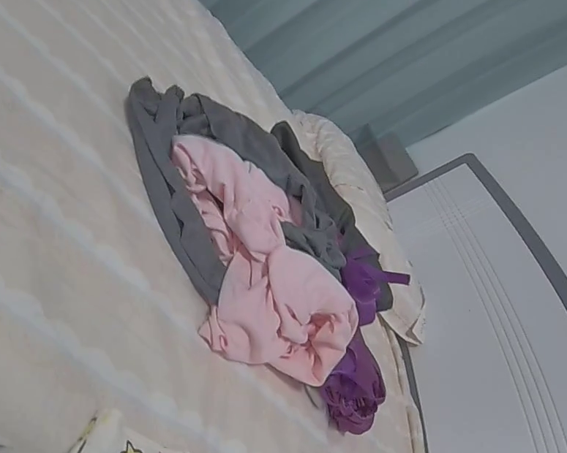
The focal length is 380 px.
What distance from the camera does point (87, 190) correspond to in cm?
26.8

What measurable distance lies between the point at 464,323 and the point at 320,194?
0.593 m

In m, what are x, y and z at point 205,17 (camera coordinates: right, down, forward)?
(-0.178, -0.552, 0.935)

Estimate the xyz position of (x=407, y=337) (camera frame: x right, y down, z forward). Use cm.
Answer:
(31.9, 27.0, 93.5)

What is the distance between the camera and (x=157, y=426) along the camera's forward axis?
21.7 centimetres

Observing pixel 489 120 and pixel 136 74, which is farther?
pixel 489 120

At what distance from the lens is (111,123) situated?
34.2cm

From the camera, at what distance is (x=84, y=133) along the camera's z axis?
11.77 inches

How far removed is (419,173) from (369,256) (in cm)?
104.3

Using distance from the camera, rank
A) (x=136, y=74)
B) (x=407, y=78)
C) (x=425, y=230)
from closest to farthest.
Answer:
(x=136, y=74), (x=425, y=230), (x=407, y=78)

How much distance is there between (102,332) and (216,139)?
0.982 ft

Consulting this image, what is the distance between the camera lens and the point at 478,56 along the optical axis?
57.94 inches

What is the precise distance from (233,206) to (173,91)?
0.561ft

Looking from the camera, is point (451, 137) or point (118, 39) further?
point (451, 137)

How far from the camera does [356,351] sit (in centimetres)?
45.0

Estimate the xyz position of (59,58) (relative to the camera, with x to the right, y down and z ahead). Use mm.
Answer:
(-207, -173, 319)

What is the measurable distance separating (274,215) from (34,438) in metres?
0.314

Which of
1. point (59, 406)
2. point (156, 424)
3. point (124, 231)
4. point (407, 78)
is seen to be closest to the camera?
point (59, 406)

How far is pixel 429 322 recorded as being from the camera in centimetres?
97.3

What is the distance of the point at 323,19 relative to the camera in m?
1.366

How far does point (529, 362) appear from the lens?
0.757 metres

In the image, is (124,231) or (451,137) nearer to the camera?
(124,231)

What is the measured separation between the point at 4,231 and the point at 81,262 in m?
0.057
